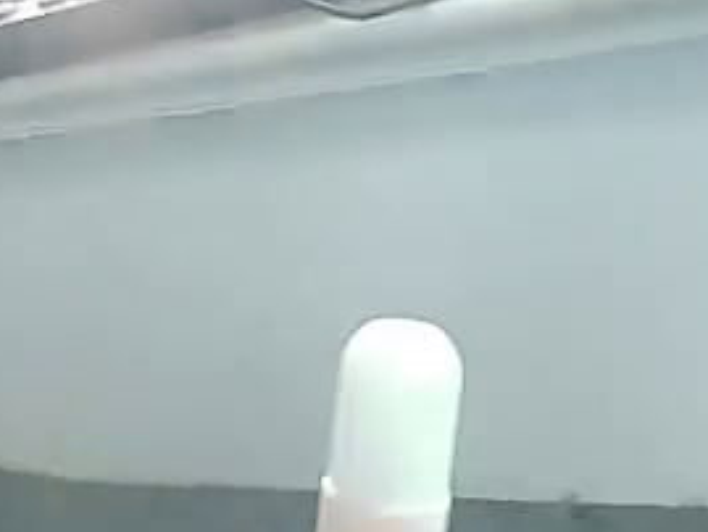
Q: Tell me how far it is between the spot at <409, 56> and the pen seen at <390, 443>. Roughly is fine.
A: They're about 32cm apart.
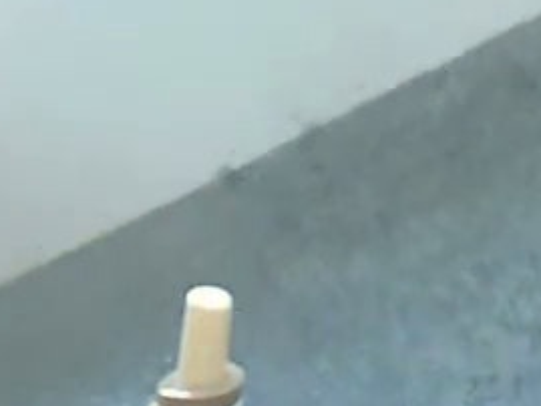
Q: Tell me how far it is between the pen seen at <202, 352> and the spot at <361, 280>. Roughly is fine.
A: They're about 33cm apart.
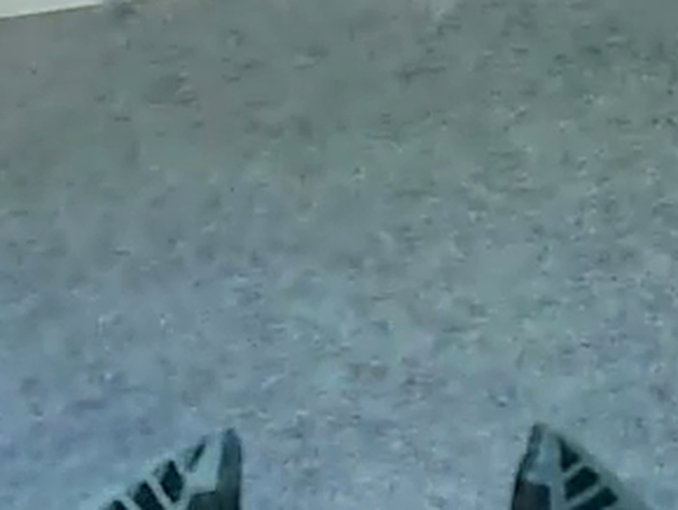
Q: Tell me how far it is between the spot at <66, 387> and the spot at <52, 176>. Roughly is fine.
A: They're about 11cm apart.
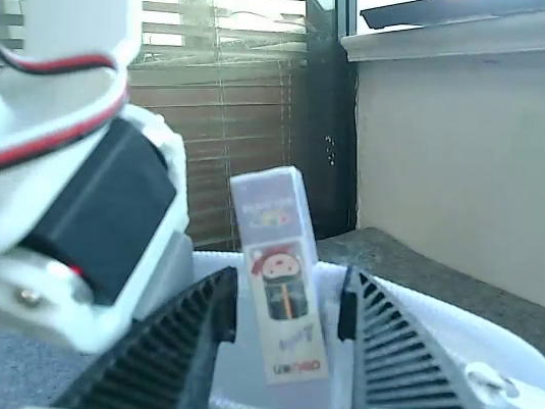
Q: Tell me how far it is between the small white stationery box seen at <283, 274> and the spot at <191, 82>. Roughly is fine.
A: They're about 49cm apart.
